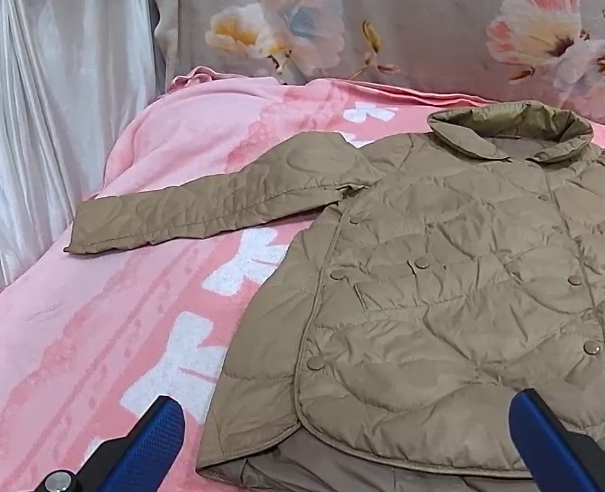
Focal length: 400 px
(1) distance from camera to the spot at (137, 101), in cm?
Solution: Approximately 73.2 cm
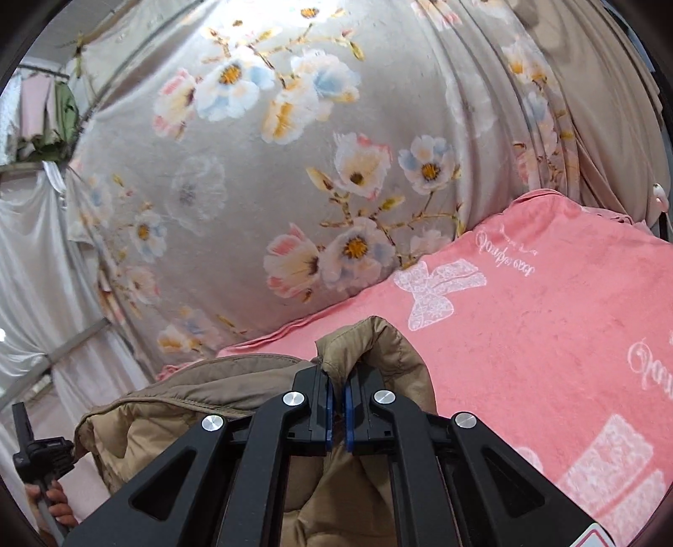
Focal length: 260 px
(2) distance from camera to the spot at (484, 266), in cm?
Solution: Approximately 58.6 cm
